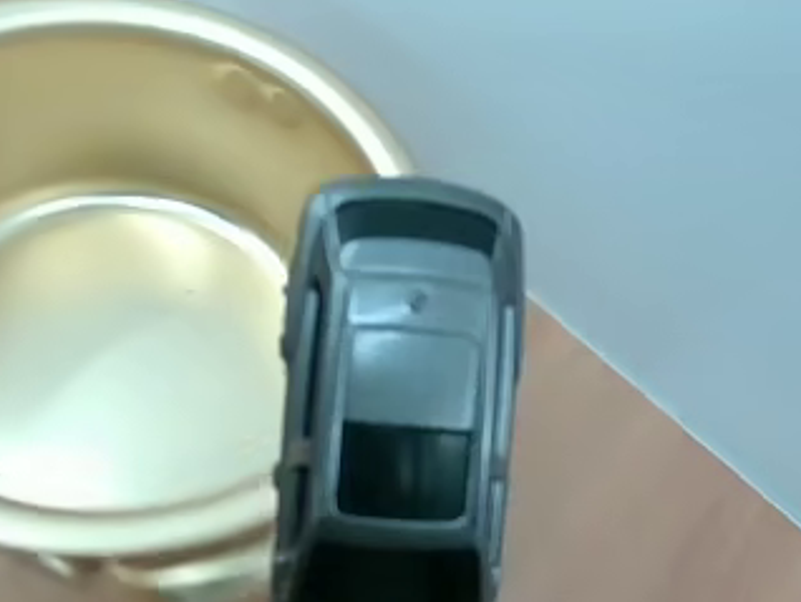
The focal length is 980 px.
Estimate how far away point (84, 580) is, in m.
0.270
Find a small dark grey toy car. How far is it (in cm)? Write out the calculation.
Position in the image: (391, 464)
Edges: (281, 462), (507, 474)
Size in pixels = √((507 - 281)² + (474 - 462)²) = 226 px
Real size ≈ 2.5 cm
Depth = focal length · real size / size in pixels = 980 · 2.5 / 226 = 10.8 cm
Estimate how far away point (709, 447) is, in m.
0.345
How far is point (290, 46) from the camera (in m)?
0.269
